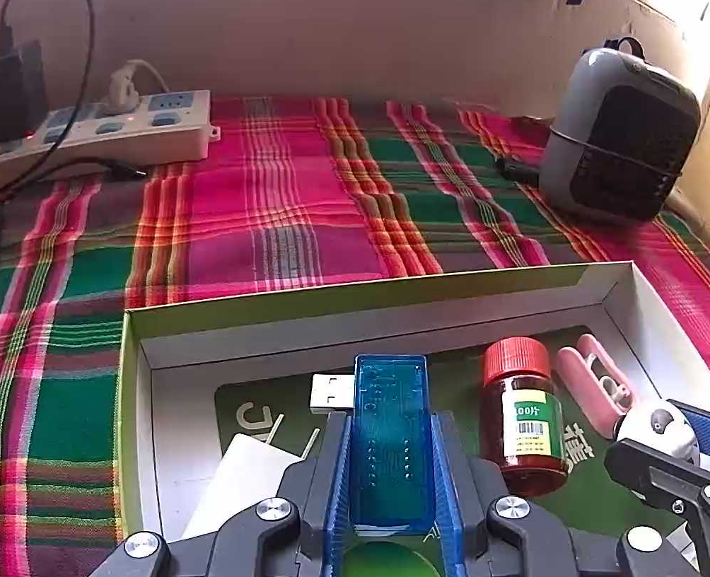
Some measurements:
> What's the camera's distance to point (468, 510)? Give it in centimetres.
I'd estimate 7.4 centimetres.
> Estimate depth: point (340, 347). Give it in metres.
I'd say 0.176 metres.
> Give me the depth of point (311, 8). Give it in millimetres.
About 322 millimetres from the camera.
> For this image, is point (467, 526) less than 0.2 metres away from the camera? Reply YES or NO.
YES
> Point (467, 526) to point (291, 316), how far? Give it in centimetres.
About 10.7 centimetres, straight-line.
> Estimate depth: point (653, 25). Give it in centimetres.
Its depth is about 35.9 centimetres.
